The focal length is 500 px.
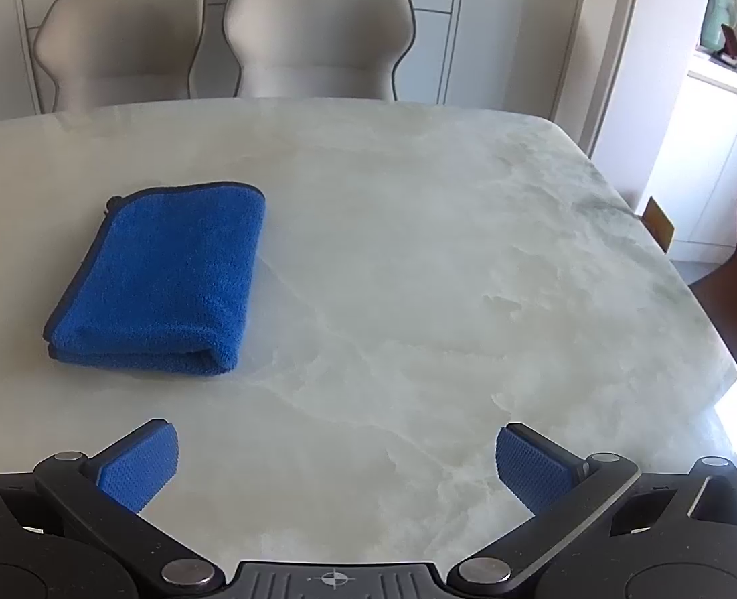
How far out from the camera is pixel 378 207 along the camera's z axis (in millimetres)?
490

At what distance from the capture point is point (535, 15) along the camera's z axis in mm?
1301

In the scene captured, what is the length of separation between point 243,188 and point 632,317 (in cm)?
37.1

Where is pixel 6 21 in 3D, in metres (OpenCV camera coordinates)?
(-1.075, -0.856, 1.043)

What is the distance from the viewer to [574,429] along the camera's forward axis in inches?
12.55

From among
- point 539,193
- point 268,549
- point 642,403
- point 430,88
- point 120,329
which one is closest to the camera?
point 268,549

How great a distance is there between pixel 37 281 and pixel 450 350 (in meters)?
0.352

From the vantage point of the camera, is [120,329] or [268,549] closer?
[268,549]

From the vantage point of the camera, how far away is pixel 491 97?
149.0cm

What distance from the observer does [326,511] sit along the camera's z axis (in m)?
0.261

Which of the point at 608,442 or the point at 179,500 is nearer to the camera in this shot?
the point at 179,500

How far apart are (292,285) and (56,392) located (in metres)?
0.198

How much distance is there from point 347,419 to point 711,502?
0.820 ft

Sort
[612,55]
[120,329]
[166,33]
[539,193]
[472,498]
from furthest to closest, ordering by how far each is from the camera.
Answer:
[612,55] > [166,33] > [539,193] > [120,329] > [472,498]

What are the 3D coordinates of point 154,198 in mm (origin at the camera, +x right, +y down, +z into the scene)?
(-194, -93, 421)

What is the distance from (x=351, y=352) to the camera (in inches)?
13.74

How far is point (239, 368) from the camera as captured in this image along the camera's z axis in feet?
1.075

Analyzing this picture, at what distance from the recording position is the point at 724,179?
5.434 feet

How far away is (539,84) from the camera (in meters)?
1.465

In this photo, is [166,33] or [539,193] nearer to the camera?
[539,193]

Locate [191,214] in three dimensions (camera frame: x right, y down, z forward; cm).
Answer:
(-15.0, -7.3, 40.4)

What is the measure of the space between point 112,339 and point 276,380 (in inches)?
4.52

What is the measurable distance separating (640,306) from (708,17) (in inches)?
70.10
